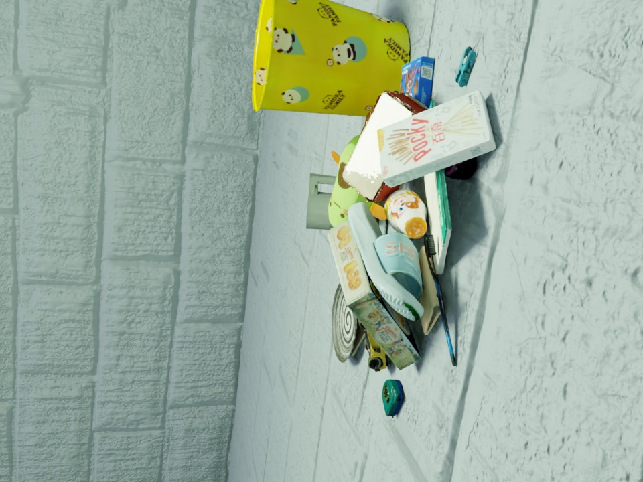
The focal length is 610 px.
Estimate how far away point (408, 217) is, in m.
0.938
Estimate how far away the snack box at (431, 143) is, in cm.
82.4
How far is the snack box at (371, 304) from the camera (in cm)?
97.9
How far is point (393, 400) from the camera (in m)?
1.038
